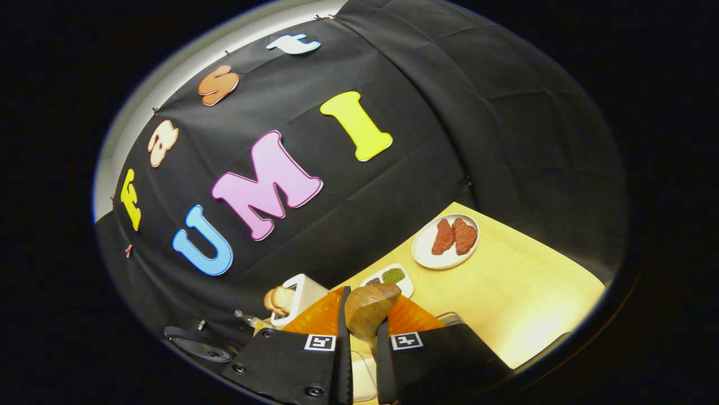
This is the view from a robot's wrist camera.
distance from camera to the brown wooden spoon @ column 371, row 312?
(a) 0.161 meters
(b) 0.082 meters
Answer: (b) 0.082 meters
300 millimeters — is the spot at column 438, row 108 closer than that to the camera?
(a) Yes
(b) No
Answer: (b) No
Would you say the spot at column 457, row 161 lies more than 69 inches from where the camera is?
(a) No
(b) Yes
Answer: (a) No
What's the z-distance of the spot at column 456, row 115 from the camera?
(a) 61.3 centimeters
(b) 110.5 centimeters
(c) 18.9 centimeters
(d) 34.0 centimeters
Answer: (a) 61.3 centimeters
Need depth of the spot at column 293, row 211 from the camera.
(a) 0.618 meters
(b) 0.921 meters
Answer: (a) 0.618 meters
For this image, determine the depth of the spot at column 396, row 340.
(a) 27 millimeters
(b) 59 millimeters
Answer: (b) 59 millimeters
